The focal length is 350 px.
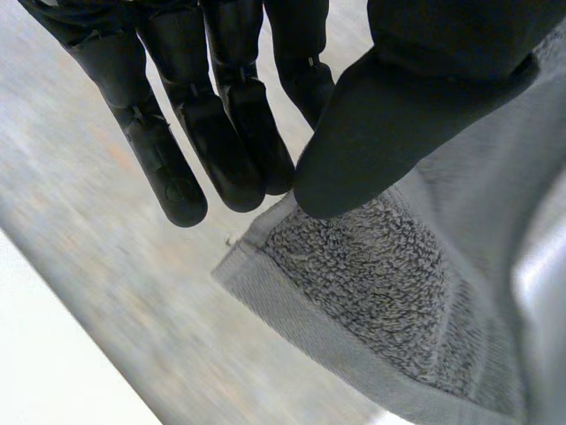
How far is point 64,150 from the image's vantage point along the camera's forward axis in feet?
1.902

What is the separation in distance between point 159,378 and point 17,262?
0.291 m

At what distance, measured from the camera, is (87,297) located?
0.549m

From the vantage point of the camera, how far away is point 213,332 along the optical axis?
0.543 metres

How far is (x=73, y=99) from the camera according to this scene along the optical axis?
1.938 ft

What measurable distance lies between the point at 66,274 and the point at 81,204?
11.6 centimetres

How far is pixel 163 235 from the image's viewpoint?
0.563 meters

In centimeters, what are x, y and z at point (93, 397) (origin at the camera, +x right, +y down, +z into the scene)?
(-28.4, 27.1, 51.3)

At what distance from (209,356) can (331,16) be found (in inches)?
24.07

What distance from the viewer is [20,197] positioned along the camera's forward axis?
569 millimetres

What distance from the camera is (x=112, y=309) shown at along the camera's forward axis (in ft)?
1.795

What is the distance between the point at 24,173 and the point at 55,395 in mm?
356

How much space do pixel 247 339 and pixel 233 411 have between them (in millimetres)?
108

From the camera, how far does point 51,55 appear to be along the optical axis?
0.600 meters

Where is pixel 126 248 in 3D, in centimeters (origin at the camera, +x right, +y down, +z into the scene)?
(-25.5, 5.3, 56.0)

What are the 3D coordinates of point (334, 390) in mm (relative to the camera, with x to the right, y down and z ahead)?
(78, 270, 532)

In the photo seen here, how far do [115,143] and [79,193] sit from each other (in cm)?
10.1

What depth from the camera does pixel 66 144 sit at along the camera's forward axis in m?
0.581
